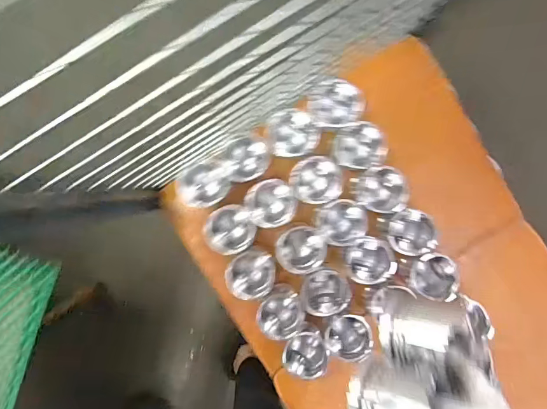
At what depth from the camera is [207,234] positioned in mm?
710

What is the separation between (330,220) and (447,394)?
16.27 inches

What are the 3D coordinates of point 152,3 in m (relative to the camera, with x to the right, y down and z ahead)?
(-0.064, -0.107, 0.200)

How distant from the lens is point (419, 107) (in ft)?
2.695

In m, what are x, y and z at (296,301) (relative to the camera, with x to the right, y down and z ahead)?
(0.046, 0.191, 0.741)

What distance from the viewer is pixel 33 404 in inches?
39.98

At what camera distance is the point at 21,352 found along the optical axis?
0.412 meters

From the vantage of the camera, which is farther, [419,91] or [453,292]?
[419,91]

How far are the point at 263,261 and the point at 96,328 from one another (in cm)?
65.9

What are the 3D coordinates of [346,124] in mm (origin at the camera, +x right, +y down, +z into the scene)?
(136, -149, 700)

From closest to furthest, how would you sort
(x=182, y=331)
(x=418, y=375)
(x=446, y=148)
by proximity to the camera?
(x=418, y=375) < (x=446, y=148) < (x=182, y=331)

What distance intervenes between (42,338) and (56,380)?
4.93 inches

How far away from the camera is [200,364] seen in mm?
1078

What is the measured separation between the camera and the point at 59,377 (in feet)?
3.433

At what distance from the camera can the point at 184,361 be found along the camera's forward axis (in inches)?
42.82

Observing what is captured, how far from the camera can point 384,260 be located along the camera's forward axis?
0.761 m

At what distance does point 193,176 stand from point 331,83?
1.013ft

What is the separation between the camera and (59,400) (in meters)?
1.038

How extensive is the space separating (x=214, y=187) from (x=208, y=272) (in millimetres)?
184

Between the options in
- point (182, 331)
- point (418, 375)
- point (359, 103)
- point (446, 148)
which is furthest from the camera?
point (182, 331)

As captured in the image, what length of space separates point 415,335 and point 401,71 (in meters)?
0.612

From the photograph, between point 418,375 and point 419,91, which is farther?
point 419,91

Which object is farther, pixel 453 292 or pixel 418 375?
pixel 453 292
